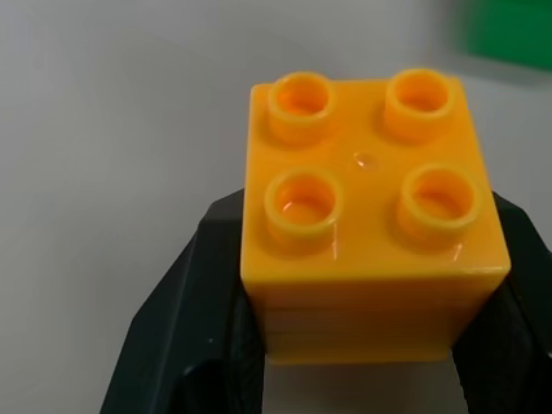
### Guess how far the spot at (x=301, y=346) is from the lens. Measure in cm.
8.1 cm

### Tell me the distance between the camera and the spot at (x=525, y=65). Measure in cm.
13.3 cm

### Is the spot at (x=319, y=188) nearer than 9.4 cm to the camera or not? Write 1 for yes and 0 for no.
1

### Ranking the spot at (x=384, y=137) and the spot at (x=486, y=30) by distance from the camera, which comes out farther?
the spot at (x=486, y=30)

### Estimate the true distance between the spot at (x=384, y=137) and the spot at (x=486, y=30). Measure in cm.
7.8 cm

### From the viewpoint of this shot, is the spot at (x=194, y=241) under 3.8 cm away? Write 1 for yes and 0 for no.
0

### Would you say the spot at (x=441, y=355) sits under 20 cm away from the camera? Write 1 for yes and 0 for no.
1

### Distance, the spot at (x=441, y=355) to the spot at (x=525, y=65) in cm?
9.0 cm

